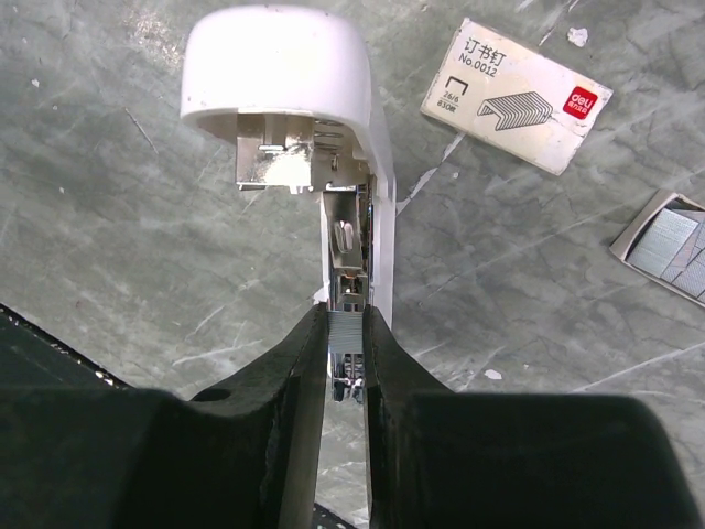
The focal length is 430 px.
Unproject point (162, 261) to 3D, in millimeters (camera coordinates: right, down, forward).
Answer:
(-92, 0, 201)

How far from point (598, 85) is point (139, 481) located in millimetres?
158

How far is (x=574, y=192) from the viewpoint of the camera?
167mm

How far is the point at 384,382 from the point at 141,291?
0.169 meters

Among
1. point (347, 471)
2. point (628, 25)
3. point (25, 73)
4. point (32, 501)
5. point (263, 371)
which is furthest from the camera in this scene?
point (347, 471)

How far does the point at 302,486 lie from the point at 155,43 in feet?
0.538

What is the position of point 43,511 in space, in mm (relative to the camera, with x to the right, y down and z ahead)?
(-21, 17, 29)

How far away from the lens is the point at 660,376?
19.4 cm

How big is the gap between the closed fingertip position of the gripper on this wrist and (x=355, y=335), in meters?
0.014

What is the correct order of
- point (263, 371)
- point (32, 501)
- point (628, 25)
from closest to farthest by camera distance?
point (32, 501), point (263, 371), point (628, 25)

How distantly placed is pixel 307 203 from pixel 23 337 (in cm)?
17.6

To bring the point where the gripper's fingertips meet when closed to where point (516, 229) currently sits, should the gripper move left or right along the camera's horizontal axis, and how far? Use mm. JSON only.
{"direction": "right", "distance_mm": 68}

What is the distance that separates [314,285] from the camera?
0.646 ft

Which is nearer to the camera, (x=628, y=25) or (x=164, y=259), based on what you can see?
(x=628, y=25)

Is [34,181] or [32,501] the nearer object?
[32,501]

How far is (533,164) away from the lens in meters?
0.150

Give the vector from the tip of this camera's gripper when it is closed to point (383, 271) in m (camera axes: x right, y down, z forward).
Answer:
(0.015, -0.015, 0.027)

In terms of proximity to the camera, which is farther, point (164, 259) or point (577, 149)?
point (164, 259)

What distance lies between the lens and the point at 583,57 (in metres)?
0.149

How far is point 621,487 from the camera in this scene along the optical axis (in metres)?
0.029

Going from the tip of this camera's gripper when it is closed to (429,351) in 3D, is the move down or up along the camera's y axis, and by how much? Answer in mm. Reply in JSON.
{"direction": "down", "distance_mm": 23}

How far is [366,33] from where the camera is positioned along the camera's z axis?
15.4 centimetres

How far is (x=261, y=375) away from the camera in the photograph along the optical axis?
0.086 m

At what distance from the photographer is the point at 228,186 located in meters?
0.183

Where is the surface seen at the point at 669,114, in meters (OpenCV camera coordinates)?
(0.110, -0.053, 0.153)

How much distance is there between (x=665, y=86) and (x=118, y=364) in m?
0.274

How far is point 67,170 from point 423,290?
0.542ft
